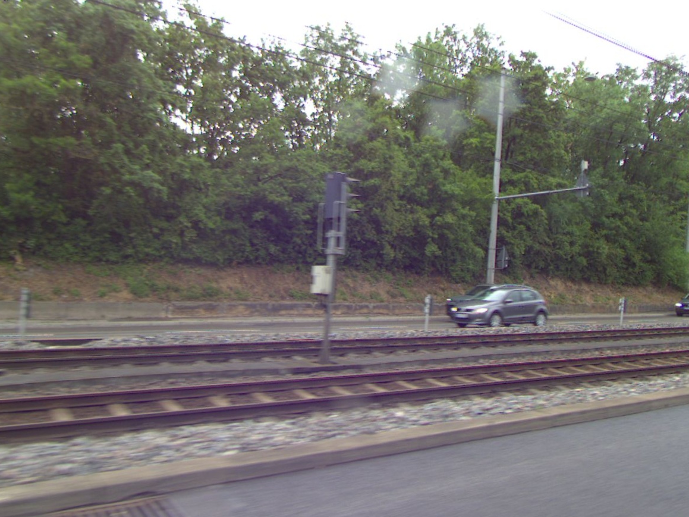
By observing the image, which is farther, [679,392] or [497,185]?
[497,185]

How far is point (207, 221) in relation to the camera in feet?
75.0

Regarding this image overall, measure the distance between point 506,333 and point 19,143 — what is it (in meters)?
16.9

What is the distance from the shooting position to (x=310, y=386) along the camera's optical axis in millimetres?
8719

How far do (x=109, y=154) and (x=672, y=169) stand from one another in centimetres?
4069

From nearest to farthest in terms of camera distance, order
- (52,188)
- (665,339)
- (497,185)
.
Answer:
1. (665,339)
2. (52,188)
3. (497,185)

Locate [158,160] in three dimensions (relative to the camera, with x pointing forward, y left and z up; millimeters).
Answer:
(23102, 7438, 3726)

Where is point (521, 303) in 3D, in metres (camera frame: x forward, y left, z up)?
(21.56, -6.33, -1.57)

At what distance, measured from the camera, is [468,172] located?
3289 centimetres

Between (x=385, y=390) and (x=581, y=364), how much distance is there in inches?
251

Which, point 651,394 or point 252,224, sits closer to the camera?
point 651,394

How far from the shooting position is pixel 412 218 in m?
28.3

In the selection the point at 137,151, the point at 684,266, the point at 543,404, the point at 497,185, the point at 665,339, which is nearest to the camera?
the point at 543,404

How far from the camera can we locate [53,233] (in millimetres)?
21115

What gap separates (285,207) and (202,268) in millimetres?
4105

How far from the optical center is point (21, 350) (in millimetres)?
10026

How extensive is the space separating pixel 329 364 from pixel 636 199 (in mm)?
37458

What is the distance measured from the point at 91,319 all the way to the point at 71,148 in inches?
218

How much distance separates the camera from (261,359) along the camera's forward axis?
1051cm

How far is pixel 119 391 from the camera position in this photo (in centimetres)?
714

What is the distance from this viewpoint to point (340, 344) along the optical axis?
12106 mm

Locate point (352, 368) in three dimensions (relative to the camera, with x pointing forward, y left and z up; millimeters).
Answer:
(10443, -140, -1895)

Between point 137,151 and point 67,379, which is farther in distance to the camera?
point 137,151
